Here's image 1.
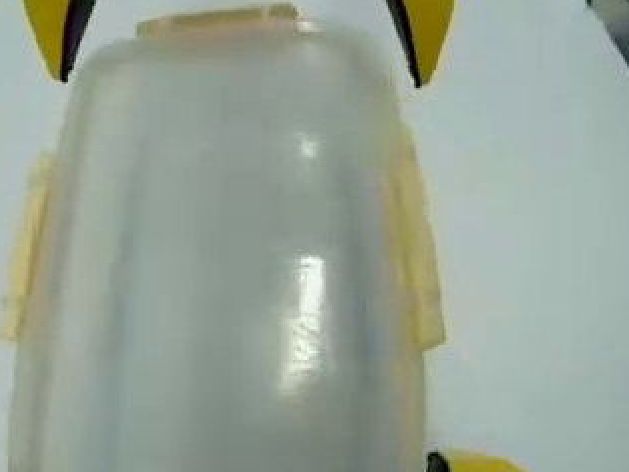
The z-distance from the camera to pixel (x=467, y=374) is 167 mm.
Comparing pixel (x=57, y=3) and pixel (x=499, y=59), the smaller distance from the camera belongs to pixel (x=57, y=3).
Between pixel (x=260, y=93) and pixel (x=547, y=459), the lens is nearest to pixel (x=547, y=459).
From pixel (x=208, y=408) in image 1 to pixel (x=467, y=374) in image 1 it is 109 mm.
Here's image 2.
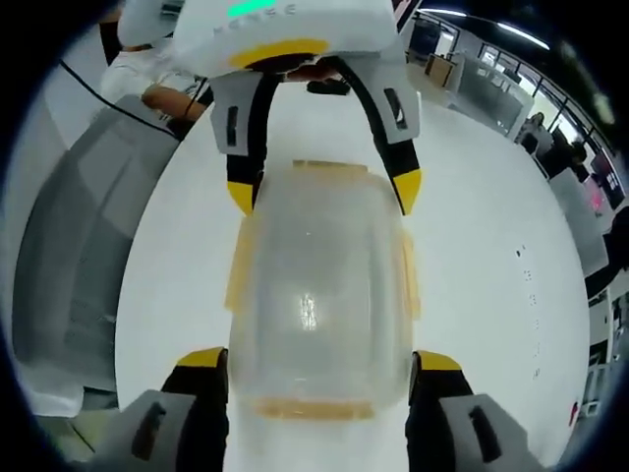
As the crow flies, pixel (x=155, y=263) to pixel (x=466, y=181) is 487 mm.
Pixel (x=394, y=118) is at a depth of 91 mm.
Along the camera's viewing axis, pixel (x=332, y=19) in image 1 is 248 mm out.
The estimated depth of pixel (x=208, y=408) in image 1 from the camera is 154 mm.
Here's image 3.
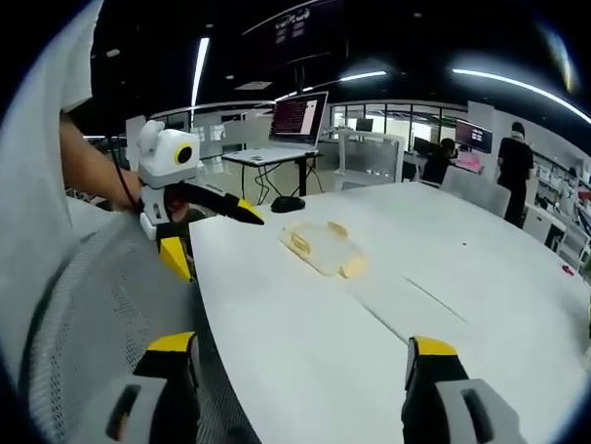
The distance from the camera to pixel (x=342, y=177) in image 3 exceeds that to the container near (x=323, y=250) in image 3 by 1054 mm.
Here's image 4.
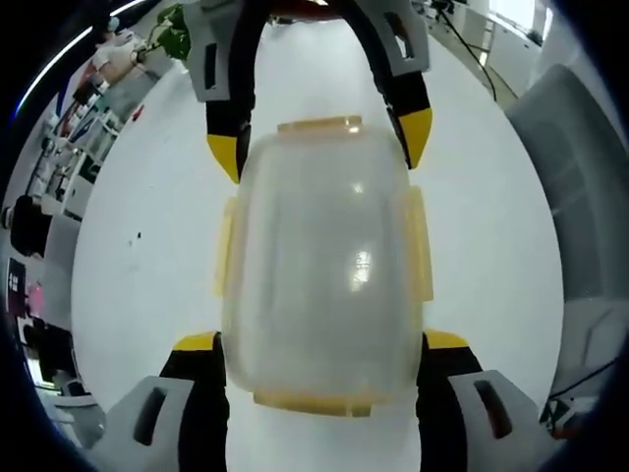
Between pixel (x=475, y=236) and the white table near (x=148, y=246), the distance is 404 mm.
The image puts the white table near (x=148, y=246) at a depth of 227 mm.
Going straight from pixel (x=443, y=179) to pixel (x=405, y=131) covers 103 mm.
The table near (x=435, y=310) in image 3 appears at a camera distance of 240 mm.
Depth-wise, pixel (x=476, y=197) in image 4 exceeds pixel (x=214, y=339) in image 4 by 82 mm.
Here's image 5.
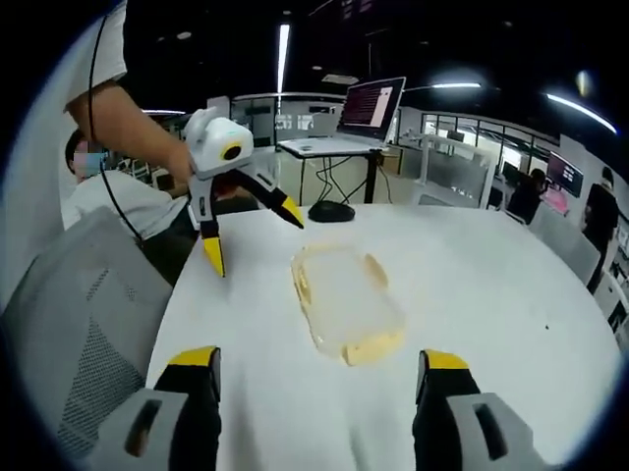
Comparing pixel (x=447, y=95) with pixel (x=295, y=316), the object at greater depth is pixel (x=447, y=95).
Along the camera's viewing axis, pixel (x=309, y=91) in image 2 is 382 mm out.
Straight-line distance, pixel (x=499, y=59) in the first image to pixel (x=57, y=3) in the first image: 247 mm.
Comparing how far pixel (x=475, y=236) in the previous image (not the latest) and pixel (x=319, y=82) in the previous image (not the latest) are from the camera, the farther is pixel (x=319, y=82) in the previous image (not the latest).
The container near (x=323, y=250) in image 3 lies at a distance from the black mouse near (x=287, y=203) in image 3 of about 231 mm.
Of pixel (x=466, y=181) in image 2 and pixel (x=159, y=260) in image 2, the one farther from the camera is pixel (x=466, y=181) in image 2.
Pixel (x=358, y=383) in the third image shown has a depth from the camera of 162 mm.
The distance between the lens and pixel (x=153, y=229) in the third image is 181 mm.
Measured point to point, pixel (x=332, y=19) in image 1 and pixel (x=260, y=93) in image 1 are 81 mm apart.
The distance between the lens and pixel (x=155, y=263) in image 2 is 196 mm.
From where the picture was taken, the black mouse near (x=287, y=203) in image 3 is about 590 mm away.
